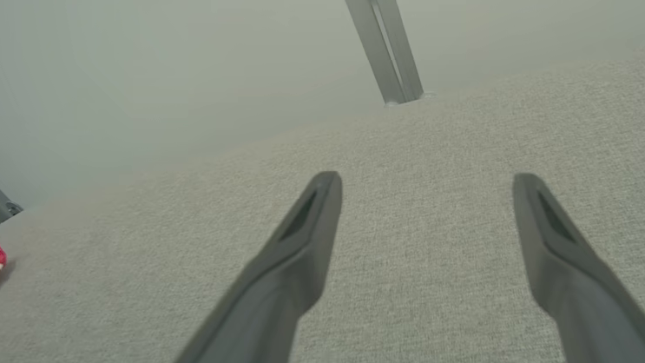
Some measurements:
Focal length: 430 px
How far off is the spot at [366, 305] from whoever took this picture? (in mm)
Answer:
246 mm
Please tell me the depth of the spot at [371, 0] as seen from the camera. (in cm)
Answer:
66.9 cm
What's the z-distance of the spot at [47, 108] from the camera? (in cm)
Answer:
96.2 cm
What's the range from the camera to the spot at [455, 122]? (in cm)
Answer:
36.6 cm
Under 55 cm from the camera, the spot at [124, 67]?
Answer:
no
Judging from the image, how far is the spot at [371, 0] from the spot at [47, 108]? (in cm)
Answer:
70.0 cm
